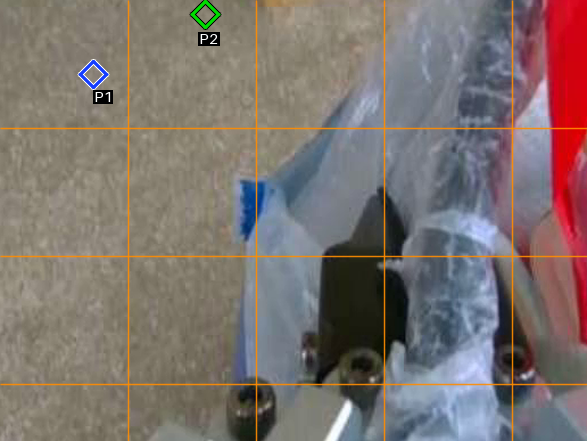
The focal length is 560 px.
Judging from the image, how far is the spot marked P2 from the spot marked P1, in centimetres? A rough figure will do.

11 centimeters.

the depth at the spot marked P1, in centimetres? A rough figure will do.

47 centimeters.

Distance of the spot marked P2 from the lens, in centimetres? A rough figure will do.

52 centimeters.

